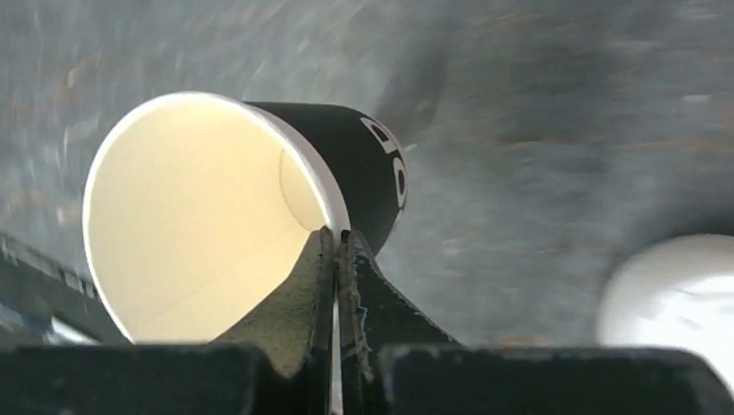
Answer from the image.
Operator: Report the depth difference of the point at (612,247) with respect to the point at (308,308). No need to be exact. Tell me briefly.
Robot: Just about 20 centimeters.
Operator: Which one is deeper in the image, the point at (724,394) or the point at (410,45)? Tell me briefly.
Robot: That's the point at (410,45).
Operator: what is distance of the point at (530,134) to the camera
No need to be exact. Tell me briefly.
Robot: Roughly 28 centimeters from the viewpoint.
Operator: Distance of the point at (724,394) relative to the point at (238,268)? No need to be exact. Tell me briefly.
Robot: Best guess: 19 centimeters.
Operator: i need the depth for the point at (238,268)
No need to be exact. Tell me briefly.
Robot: That's 21 centimeters.
